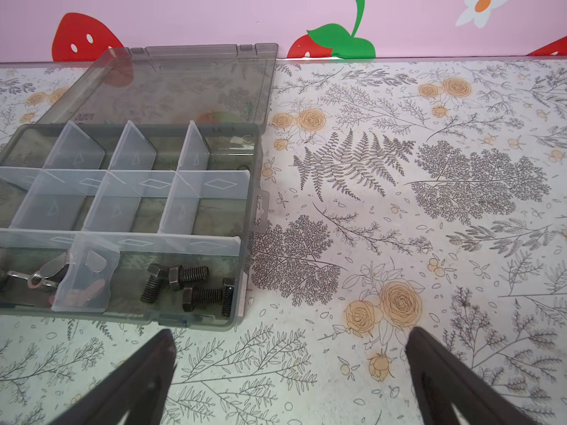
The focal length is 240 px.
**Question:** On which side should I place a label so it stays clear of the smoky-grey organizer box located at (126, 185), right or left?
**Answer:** right

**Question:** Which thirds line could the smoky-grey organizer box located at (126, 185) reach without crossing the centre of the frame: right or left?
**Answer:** left

